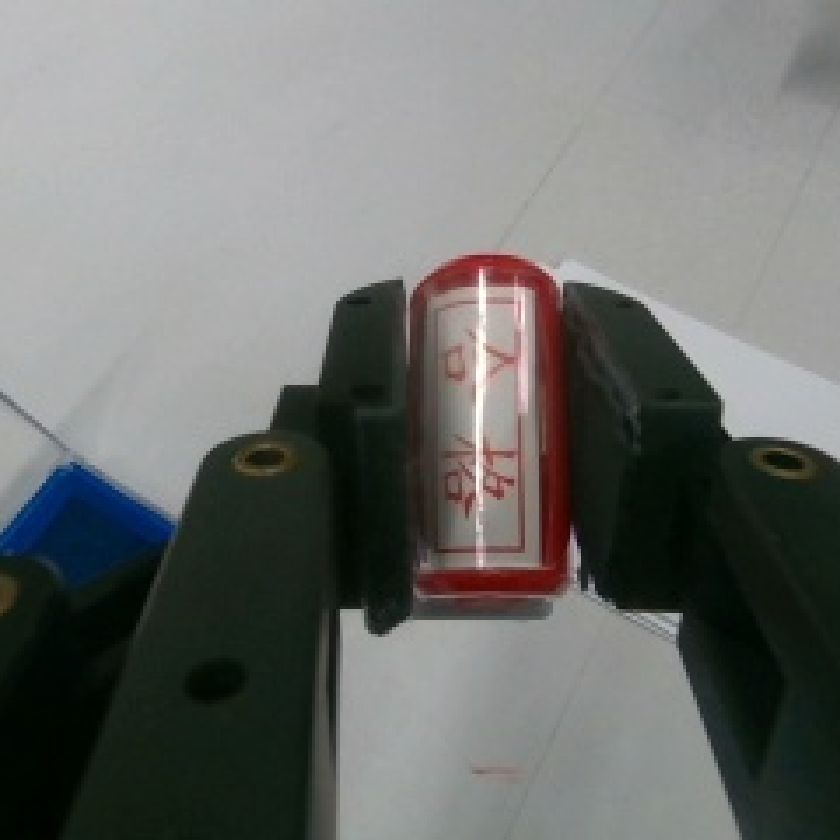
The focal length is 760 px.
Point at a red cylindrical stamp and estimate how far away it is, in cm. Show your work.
Location: (488, 467)
Edges: (481, 256), (494, 599)
Size in pixels = sqrt((494 - 481)**2 + (599 - 256)**2) = 343 px
Physical size ~ 4.7 cm
Distance = focal length * physical size / size in pixels = 760 * 4.7 / 343 = 10.4 cm
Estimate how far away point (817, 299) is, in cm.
27.9
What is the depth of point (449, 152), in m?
0.30
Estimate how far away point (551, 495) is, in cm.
10.1
